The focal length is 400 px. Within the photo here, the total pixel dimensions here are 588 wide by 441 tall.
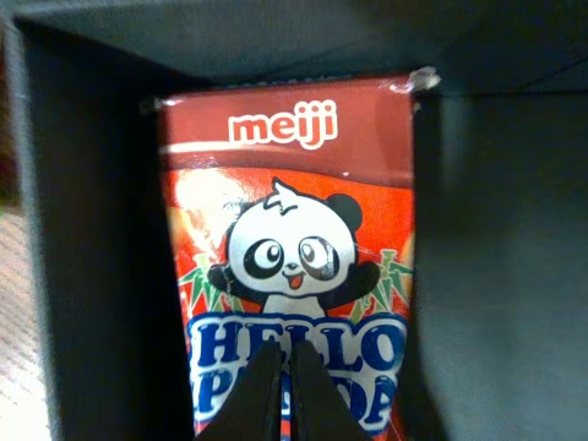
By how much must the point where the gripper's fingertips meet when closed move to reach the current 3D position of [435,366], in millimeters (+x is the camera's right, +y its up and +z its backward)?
(56, -20, -52)

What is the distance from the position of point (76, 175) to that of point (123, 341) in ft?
0.14

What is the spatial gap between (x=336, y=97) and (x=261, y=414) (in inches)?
2.43

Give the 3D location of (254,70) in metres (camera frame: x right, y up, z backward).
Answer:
(-0.009, 0.032, -0.086)

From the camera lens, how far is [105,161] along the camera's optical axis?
0.282 feet

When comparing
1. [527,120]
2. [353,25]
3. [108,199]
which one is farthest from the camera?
[527,120]

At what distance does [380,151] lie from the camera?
0.281 feet

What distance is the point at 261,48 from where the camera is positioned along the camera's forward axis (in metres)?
0.07

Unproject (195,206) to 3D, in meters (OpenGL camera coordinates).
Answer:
(-0.022, 0.003, -0.087)

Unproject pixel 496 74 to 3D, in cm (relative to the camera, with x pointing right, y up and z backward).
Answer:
(5.3, 3.8, -10.5)

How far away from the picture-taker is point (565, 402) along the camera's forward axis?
0.15 metres

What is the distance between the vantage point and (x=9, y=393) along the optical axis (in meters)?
0.15

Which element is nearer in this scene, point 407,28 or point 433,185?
point 407,28

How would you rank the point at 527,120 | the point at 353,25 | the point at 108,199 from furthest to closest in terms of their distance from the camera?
the point at 527,120, the point at 108,199, the point at 353,25

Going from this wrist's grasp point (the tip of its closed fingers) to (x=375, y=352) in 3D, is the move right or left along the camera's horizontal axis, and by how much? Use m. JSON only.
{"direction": "right", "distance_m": 0.022}

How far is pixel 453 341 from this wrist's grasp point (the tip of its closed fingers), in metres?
0.08

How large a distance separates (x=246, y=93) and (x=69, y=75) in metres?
0.03

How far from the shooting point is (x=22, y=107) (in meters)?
0.06

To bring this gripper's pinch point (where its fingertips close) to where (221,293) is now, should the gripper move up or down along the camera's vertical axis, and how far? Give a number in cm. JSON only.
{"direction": "up", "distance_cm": 1.7}

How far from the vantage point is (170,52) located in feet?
0.24

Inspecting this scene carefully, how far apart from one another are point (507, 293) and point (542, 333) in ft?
0.07

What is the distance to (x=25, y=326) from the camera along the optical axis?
0.14 m

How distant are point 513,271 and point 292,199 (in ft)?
0.33

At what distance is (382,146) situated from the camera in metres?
0.09

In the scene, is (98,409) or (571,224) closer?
(98,409)

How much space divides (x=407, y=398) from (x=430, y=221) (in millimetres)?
67

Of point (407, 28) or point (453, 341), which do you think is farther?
point (453, 341)
